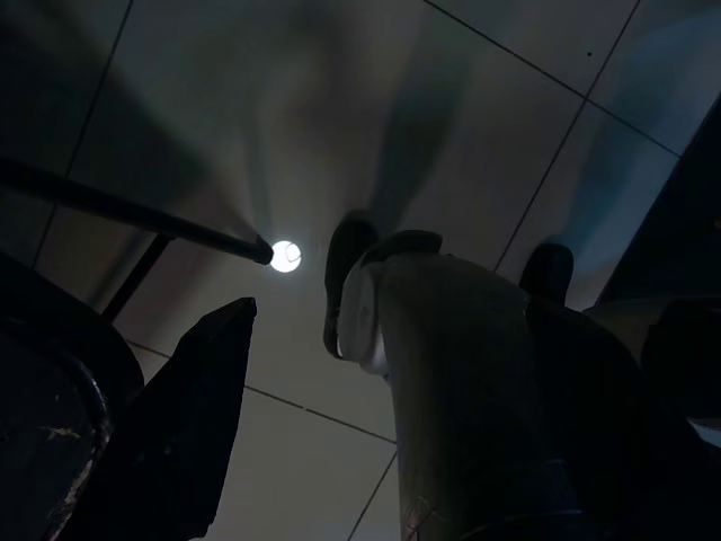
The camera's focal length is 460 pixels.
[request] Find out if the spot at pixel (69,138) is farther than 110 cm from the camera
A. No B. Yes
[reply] A
